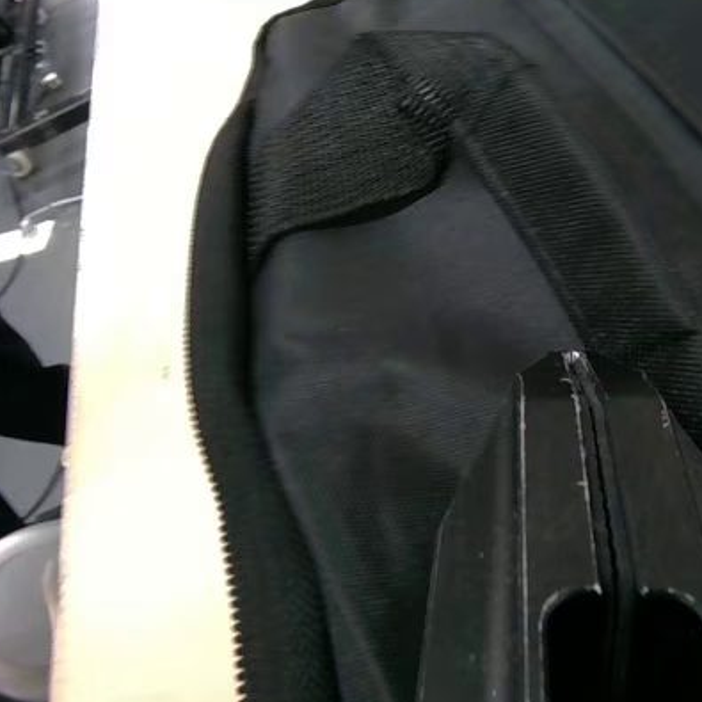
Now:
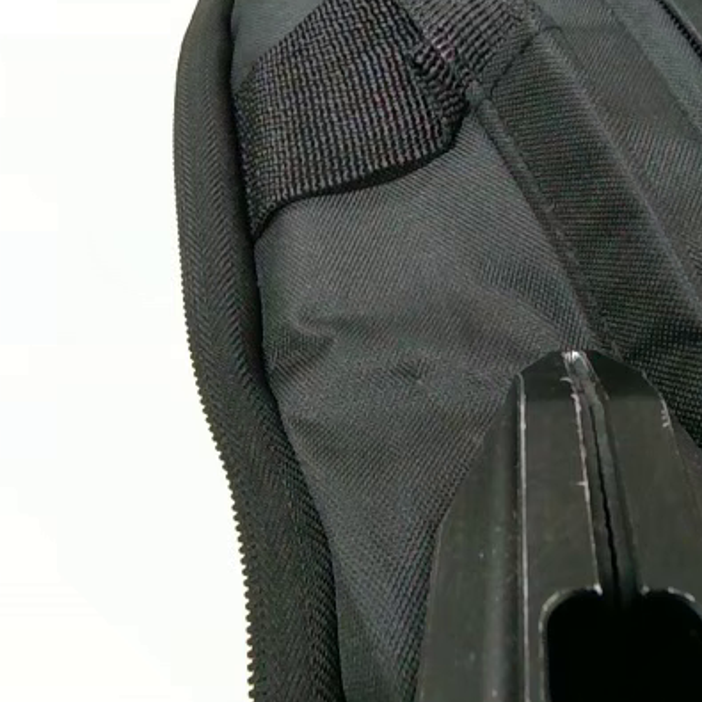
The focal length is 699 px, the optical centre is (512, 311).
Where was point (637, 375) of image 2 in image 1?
on the gripper
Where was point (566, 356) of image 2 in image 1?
on the gripper
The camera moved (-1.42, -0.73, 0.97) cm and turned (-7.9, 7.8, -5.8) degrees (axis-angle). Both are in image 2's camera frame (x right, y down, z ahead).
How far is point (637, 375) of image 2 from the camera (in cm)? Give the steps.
In image 1: it moves with the camera, so can't triangulate
Estimated depth ≈ 8.4 cm
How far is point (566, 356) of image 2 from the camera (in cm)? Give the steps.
In image 1: it moves with the camera, so can't triangulate
Estimated depth ≈ 8.8 cm
